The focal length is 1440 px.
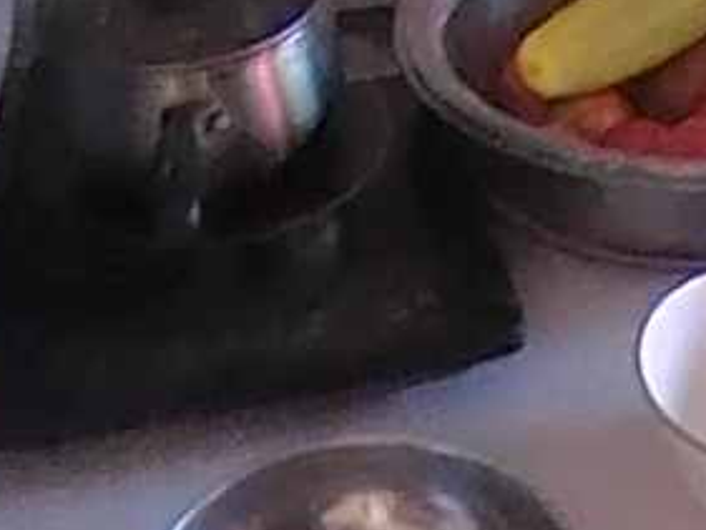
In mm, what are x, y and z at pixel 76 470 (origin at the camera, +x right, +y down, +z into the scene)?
(-143, 106, 761)

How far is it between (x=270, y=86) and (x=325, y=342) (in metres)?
0.150

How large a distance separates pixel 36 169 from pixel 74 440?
0.148 metres

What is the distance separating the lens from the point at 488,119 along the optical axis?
800mm

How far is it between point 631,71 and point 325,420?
0.312 meters

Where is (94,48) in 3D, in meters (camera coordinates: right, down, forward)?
(-0.147, -0.123, 0.821)

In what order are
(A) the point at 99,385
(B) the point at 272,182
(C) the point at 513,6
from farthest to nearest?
(C) the point at 513,6 > (B) the point at 272,182 > (A) the point at 99,385

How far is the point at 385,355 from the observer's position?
78.7 cm

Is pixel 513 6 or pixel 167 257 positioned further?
pixel 513 6

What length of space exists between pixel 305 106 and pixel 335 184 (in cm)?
6.2

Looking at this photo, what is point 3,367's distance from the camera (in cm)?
75.5

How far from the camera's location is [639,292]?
792mm

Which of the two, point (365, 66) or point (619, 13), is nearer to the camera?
point (619, 13)

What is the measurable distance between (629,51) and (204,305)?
31.6 centimetres

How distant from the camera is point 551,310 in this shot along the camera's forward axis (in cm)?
78.9

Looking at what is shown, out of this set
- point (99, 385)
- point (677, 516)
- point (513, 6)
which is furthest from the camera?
point (513, 6)

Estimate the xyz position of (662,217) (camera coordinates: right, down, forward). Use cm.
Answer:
(17.7, -2.7, 81.9)

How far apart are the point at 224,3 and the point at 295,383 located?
256mm

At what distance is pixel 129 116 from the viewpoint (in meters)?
0.813

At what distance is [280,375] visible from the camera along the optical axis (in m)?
0.784

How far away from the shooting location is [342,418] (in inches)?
30.66

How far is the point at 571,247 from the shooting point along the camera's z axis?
826 mm

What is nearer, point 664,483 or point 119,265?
point 664,483
